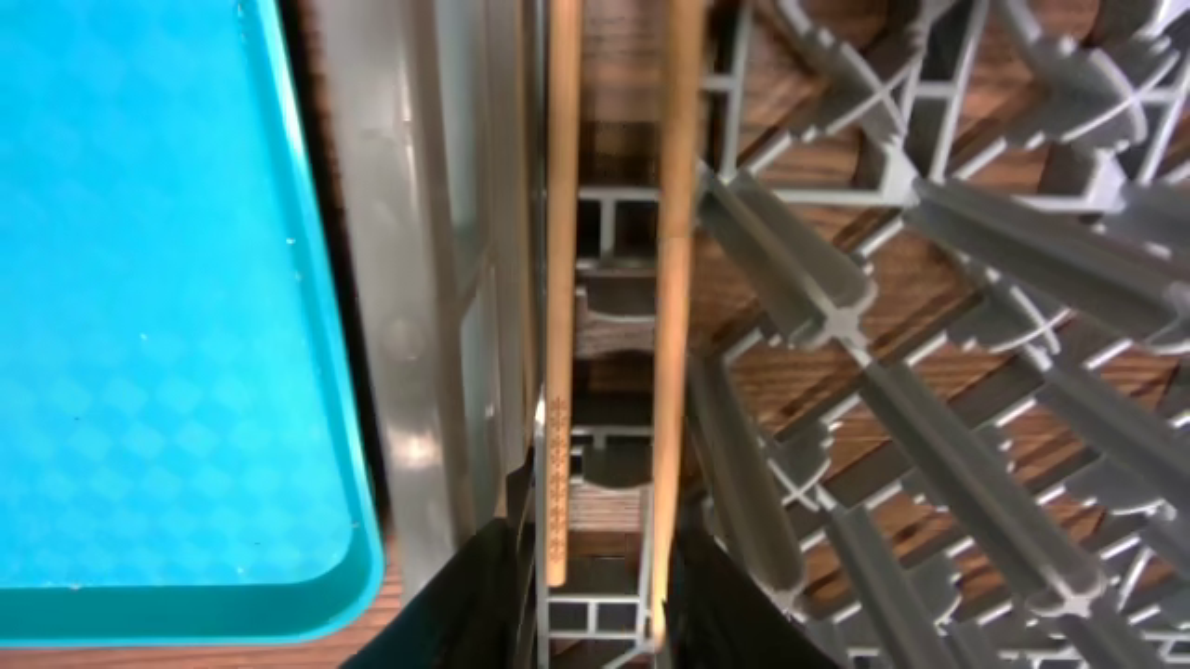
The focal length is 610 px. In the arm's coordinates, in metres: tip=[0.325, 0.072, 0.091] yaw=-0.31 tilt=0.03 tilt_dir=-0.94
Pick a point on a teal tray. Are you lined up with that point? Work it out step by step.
Teal tray: at (151, 279)
Where the gripper would land: (583, 326)
Error right in the image: about -0.125 m
Error up in the image: about 0.010 m
Image right, in the arm's axes = (cos(yaw), sin(yaw)) = (cos(-0.31), sin(-0.31)) = (0.952, -0.305)
Image up, in the arm's axes = (-sin(yaw), cos(yaw)) = (0.305, 0.952)
Move = error right * image right + error up * image up = -0.125 * (0.952, -0.305) + 0.010 * (0.305, 0.952) = (-0.116, 0.048) m
Target = tip + move = (0.325, 0.072) + (-0.116, 0.048) = (0.209, 0.120) m
Distance to move = sqrt((-0.116)^2 + 0.048^2) = 0.126 m
Lined up (within 0.02 m)? 0.126 >= 0.02, so no
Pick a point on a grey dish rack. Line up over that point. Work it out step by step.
Grey dish rack: at (874, 372)
Where the gripper would land: (583, 326)
Error right in the image: about 0.085 m
Error up in the image: about -0.013 m
Image right, in the arm's axes = (cos(yaw), sin(yaw)) = (cos(-0.31), sin(-0.31)) = (0.952, -0.305)
Image up, in the arm's axes = (-sin(yaw), cos(yaw)) = (0.305, 0.952)
Move = error right * image right + error up * image up = 0.085 * (0.952, -0.305) + (-0.013) * (0.305, 0.952) = (0.077, -0.038) m
Target = tip + move = (0.325, 0.072) + (0.077, -0.038) = (0.402, 0.034) m
Distance to move = sqrt(0.077^2 + (-0.038)^2) = 0.086 m
Lined up already (within 0.02 m)? 0.086 >= 0.02, so no
